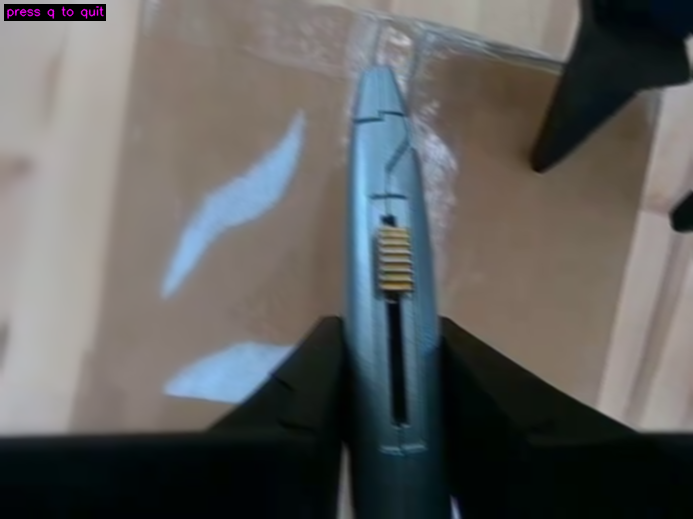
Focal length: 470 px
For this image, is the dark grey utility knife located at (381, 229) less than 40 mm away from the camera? no
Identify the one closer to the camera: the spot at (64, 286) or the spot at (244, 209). spot at (244, 209)
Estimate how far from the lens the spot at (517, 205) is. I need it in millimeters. 193
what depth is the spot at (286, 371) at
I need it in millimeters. 76
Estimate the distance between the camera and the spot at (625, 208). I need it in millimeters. 197
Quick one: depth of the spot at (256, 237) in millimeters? 186
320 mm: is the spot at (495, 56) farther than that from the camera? no
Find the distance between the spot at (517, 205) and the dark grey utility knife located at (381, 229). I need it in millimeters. 122
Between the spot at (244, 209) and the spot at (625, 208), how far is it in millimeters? 158
